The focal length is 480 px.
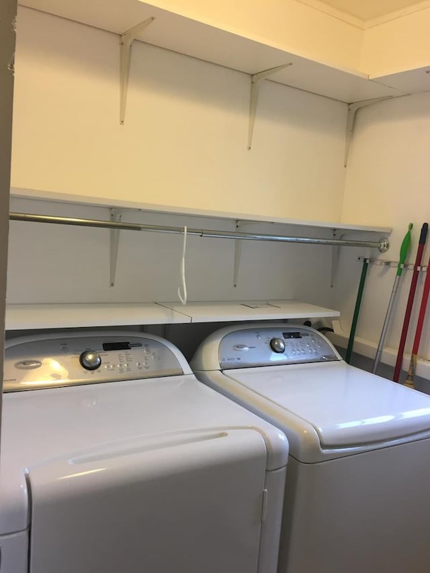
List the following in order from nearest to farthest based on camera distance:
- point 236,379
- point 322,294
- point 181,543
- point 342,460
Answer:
point 181,543, point 342,460, point 236,379, point 322,294

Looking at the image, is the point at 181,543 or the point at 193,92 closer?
the point at 181,543

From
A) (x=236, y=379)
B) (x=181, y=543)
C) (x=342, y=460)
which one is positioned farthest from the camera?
(x=236, y=379)

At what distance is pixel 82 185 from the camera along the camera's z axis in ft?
5.87

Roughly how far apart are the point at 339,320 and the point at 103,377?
141 centimetres

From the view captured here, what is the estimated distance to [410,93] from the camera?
2.15 m

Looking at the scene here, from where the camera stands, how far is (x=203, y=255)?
214 centimetres

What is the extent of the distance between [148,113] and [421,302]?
1.39 m

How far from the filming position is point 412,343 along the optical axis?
2.16 m

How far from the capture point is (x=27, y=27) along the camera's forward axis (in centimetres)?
162

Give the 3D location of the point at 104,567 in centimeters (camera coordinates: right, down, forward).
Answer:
(-24, 62, 106)

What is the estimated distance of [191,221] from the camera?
2.08 meters

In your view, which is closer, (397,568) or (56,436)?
(56,436)

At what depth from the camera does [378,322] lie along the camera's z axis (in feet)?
7.64

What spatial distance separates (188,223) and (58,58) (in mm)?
783

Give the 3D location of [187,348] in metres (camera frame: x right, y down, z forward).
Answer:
(-0.13, 0.28, 2.18)

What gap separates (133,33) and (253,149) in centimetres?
71

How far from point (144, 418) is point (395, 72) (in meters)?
1.64

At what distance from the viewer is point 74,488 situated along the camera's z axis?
3.36 feet

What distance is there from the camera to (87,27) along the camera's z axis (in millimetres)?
1721

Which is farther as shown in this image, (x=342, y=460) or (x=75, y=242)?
(x=75, y=242)

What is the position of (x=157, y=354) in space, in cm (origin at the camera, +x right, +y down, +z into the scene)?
(-21, 24, 174)

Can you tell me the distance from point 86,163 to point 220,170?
59 cm
